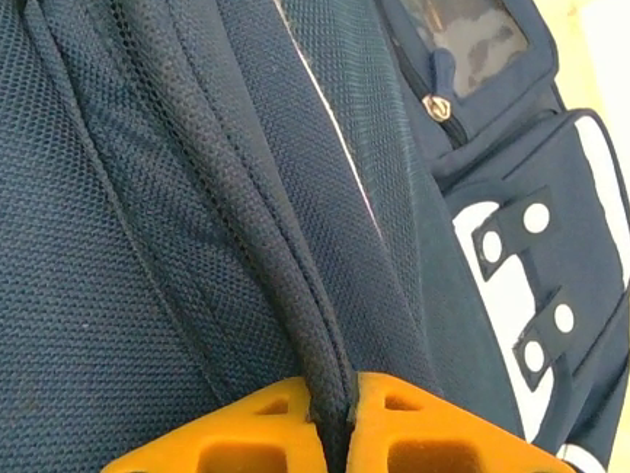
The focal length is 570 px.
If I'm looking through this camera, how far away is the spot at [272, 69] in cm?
Approximately 10.4 centimeters

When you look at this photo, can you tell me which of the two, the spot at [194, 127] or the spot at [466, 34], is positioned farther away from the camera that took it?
The spot at [466, 34]

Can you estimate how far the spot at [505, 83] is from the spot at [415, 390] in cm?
Approximately 24.7 centimeters

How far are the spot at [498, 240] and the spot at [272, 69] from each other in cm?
Approximately 18.6 centimeters

